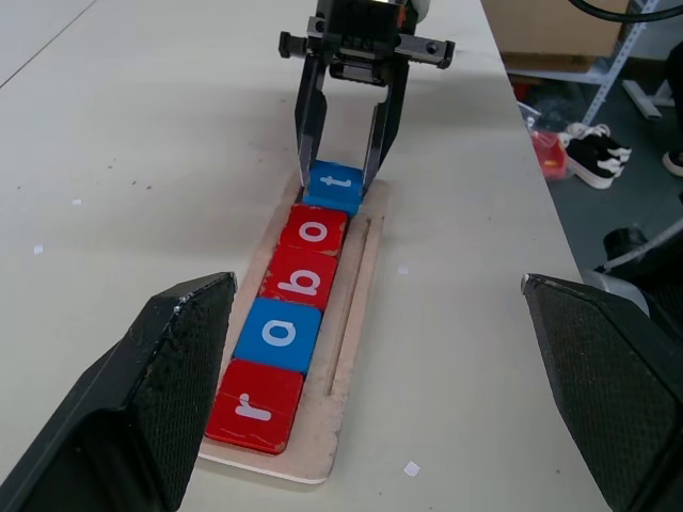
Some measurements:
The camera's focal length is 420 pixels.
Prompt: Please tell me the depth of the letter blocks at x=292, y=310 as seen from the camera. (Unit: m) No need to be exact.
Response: about 0.19 m

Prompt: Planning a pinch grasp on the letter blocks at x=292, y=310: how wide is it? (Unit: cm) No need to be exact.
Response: about 3 cm

